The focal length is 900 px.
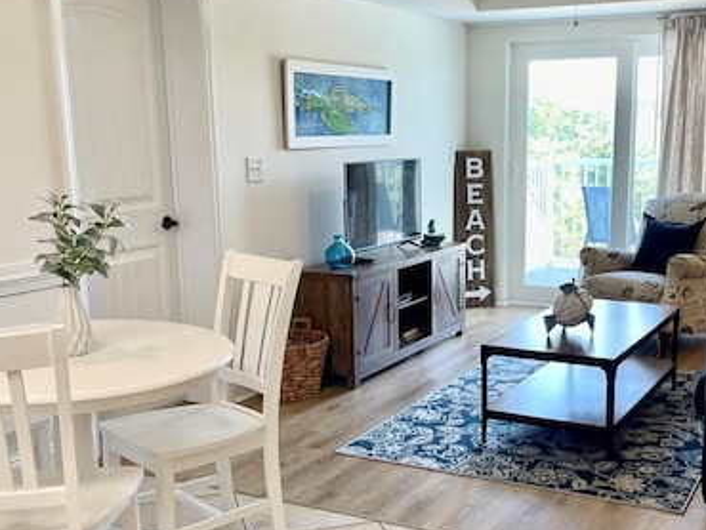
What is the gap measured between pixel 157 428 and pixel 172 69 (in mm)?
2206

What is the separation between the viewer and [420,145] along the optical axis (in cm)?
653

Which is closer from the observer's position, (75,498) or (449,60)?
(75,498)

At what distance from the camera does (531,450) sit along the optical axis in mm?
3885

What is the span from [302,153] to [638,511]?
288 cm

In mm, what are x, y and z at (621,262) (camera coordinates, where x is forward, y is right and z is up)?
(5869, 1796, 22)

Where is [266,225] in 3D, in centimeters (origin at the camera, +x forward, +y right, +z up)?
(498, -47, 21)

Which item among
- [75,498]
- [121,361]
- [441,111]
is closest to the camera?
[75,498]

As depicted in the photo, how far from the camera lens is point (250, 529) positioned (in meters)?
3.21

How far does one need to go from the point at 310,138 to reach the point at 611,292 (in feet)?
6.96

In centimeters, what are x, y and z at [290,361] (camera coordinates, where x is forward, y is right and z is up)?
(473, -32, -51)

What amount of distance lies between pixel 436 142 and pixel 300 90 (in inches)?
73.8

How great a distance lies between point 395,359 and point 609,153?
2.57m

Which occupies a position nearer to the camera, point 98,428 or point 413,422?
point 98,428

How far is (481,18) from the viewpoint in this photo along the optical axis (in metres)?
6.61

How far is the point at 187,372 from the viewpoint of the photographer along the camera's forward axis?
2607 millimetres

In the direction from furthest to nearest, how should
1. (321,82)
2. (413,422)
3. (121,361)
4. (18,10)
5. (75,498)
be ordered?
(321,82)
(413,422)
(18,10)
(121,361)
(75,498)

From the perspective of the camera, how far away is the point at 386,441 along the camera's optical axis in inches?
161

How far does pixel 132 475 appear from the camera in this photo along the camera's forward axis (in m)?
2.55

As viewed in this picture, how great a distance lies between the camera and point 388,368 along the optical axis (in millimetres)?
5341

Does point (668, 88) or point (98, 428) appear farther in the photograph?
point (668, 88)

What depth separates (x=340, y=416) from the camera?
4.51 m

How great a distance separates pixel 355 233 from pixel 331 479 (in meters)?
1.94
